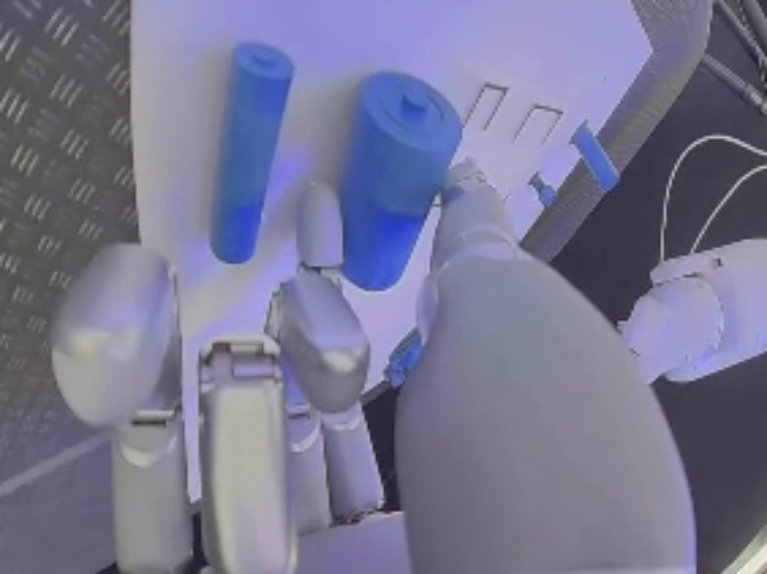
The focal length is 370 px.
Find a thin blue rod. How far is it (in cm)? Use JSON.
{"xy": [248, 148], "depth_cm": 7.7}
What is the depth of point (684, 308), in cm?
30.6
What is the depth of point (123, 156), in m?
0.08
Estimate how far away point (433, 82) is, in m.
0.12
